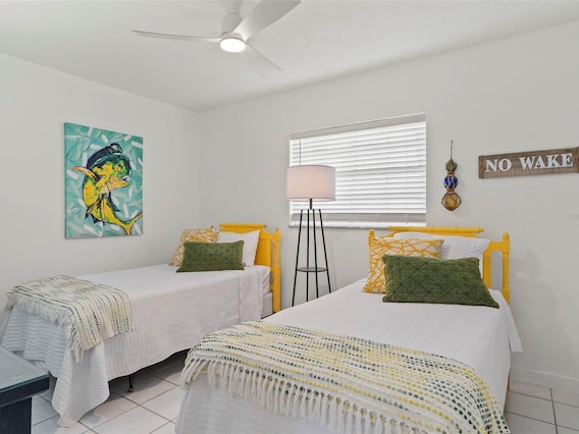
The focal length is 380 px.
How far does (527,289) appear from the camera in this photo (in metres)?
2.73

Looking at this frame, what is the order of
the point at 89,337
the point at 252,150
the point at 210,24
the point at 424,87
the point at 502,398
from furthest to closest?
1. the point at 252,150
2. the point at 424,87
3. the point at 210,24
4. the point at 89,337
5. the point at 502,398

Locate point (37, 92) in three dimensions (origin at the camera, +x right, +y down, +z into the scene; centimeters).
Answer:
(-215, -106, 316)

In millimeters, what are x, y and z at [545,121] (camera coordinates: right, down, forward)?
(1761, -656, 2660)

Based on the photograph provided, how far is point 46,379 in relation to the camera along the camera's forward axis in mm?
708

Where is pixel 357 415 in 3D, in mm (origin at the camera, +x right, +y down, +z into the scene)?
(195, 572, 1099)

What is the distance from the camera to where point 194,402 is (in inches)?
57.8

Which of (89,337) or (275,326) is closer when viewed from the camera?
(275,326)

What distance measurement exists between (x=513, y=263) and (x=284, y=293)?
2.06 m

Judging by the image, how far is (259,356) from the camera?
135cm

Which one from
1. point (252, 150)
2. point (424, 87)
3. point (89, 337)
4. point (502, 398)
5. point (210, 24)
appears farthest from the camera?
point (252, 150)

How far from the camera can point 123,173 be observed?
3795 mm

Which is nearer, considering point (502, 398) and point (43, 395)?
point (502, 398)

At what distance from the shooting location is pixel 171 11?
2.34 m

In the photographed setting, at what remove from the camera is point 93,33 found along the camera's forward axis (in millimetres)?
2610

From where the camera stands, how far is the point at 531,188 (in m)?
2.71

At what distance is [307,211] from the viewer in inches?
151

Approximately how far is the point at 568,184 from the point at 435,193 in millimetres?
845

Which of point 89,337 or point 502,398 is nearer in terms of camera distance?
point 502,398

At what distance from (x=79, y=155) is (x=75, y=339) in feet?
6.43

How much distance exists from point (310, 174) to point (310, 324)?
164cm

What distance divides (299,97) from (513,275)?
245 centimetres

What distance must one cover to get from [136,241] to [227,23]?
2.55 metres
